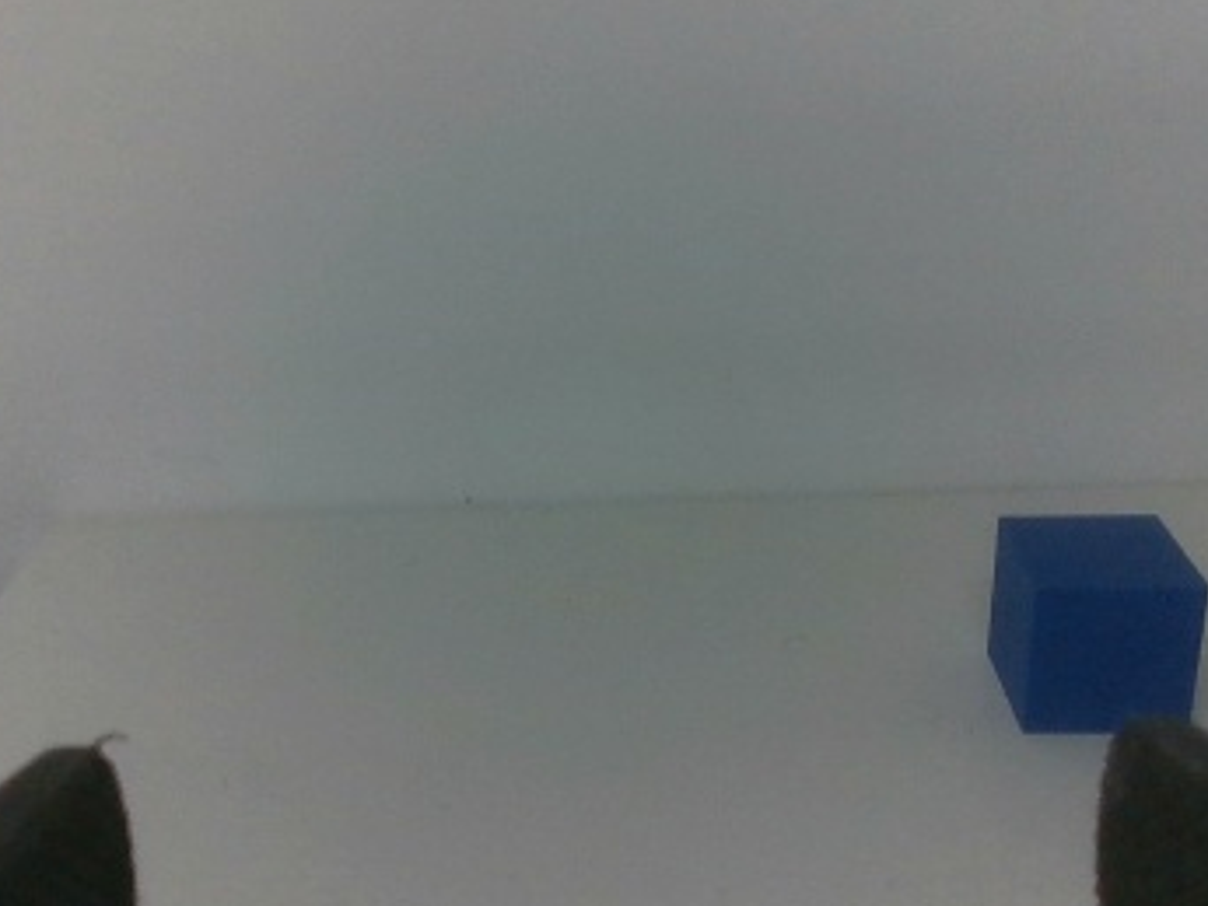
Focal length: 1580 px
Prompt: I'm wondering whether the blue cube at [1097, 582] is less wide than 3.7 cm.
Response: No

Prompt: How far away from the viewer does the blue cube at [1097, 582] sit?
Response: That's 0.461 m.

